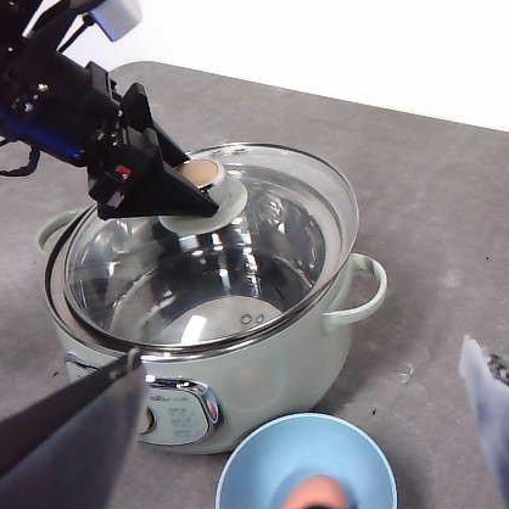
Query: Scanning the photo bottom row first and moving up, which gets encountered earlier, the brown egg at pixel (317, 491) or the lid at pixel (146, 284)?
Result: the brown egg
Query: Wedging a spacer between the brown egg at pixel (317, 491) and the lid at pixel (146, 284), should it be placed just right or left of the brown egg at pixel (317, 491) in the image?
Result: left
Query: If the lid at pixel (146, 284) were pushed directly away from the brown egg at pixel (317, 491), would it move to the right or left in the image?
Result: left
